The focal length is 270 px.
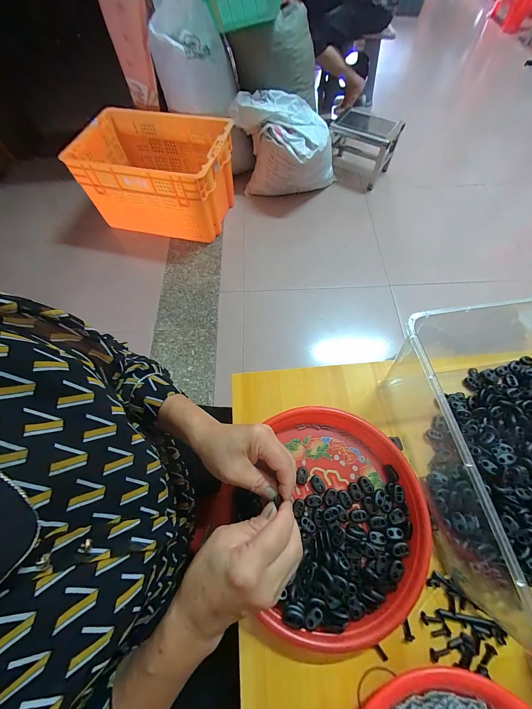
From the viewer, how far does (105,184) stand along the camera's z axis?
1.105m

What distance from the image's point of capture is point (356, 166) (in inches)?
55.74

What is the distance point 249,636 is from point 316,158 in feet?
4.800

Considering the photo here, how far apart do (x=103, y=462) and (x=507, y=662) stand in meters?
0.448

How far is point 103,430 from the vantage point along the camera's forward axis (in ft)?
0.760

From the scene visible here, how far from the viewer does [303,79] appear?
119.1 cm

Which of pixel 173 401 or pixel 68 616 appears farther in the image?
pixel 173 401

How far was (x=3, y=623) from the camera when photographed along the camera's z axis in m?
0.153

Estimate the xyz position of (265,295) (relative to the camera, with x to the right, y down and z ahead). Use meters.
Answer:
(-0.001, -0.248, 1.113)

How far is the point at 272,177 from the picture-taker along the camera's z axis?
1.243m

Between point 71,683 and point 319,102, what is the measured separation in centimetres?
269.4

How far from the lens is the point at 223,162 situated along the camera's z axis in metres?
1.130

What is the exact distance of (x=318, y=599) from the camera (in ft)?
0.940

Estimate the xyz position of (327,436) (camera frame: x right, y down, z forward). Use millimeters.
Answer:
(86, 113, 368)

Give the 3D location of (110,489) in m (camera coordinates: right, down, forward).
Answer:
(-0.133, 0.116, 0.228)

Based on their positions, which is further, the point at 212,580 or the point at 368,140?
the point at 368,140

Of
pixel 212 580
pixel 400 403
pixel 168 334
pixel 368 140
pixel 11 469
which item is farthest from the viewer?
pixel 368 140

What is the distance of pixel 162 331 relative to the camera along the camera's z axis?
1060 millimetres

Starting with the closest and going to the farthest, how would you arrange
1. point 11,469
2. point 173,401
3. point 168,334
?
point 11,469 < point 173,401 < point 168,334

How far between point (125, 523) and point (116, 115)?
172.2 cm

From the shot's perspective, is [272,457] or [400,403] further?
[400,403]

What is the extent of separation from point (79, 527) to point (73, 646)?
7.0cm

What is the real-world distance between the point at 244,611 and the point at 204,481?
0.258 m
